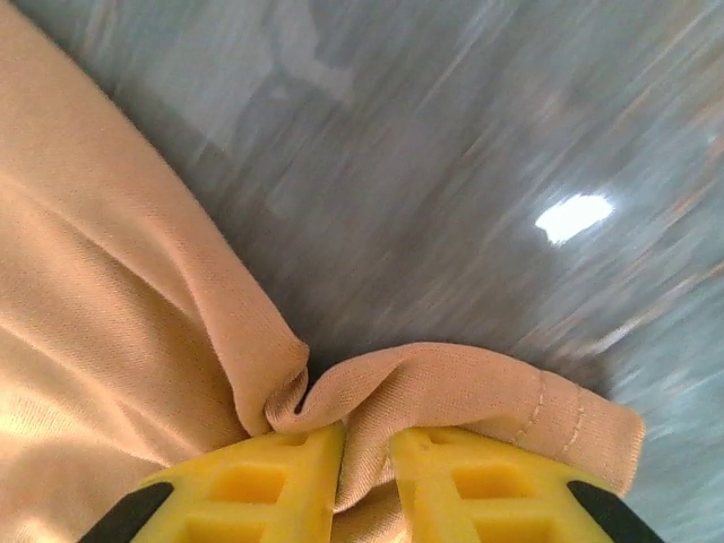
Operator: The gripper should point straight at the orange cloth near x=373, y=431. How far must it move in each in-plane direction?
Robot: Right by 1 mm / up by 14 mm
